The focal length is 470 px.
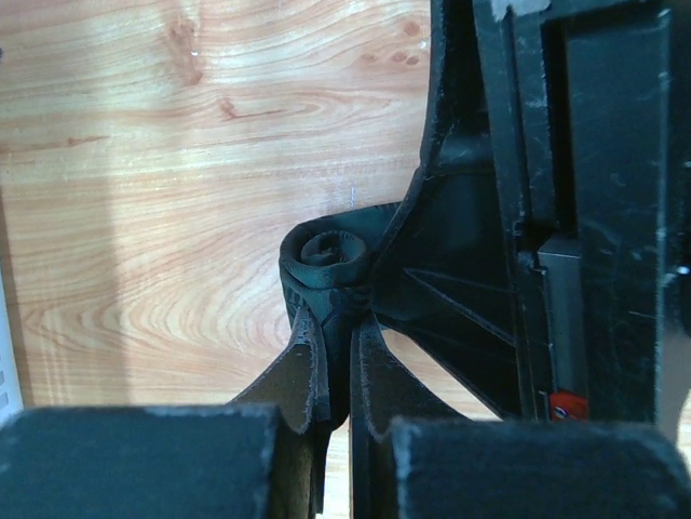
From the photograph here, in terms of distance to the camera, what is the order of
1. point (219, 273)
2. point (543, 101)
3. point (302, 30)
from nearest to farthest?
1. point (543, 101)
2. point (302, 30)
3. point (219, 273)

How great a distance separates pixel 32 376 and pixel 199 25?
0.19 metres

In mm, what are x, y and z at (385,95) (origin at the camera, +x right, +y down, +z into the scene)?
(15, -63, 180)

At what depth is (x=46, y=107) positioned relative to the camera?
20.7cm

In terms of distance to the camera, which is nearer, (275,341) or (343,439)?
(343,439)

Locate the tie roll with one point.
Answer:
(334,254)

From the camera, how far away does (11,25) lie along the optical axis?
0.20 metres

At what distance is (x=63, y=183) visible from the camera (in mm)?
211

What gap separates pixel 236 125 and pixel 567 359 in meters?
0.16

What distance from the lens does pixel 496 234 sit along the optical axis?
0.10m

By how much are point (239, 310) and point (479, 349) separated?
0.373ft

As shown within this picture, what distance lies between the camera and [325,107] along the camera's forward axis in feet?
0.61

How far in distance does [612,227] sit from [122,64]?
0.20m

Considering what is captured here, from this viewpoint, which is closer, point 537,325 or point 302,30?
point 537,325

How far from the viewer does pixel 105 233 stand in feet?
0.69

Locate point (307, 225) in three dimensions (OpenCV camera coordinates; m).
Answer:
(-0.013, -0.011, 0.159)

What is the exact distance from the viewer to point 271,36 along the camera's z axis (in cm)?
18.4

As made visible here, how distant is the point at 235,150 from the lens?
0.19m
